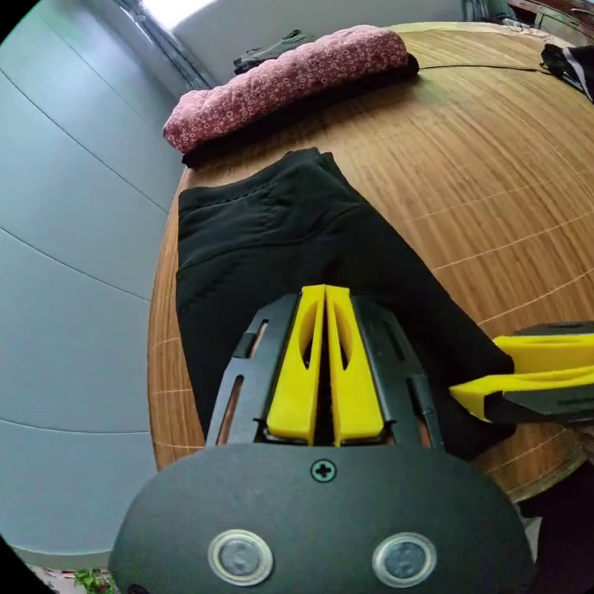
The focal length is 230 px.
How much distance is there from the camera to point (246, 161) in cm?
46.7

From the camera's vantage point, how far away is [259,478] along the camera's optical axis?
0.046m

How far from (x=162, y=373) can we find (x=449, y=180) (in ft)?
1.734

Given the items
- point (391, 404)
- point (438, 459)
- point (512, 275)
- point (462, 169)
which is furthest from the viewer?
point (462, 169)

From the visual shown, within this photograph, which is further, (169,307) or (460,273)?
(169,307)

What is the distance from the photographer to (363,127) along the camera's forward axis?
0.367 metres

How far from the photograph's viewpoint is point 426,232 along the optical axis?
0.250 metres

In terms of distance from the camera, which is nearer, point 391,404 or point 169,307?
point 391,404

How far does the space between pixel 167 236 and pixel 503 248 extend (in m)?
0.597

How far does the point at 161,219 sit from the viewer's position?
1.288 m

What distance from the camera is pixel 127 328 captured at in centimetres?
93.7

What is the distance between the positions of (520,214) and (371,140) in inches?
11.15

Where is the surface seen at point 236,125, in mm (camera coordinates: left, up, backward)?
(161, 416, -457)

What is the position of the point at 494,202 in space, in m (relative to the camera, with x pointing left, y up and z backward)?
(-0.263, 0.128, -0.217)

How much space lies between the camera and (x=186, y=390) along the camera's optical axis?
0.957 ft

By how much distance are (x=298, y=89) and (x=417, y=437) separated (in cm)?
62.3

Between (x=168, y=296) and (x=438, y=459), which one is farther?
(x=168, y=296)

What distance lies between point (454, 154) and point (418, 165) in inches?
2.78

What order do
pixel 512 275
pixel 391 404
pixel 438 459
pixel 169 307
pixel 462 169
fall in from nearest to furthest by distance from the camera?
pixel 438 459 < pixel 391 404 < pixel 512 275 < pixel 462 169 < pixel 169 307

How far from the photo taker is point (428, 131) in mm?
300

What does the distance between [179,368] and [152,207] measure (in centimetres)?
136.8

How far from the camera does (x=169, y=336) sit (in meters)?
0.340

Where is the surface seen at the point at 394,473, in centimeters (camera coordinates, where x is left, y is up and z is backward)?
(-2.3, -4.4, -4.3)
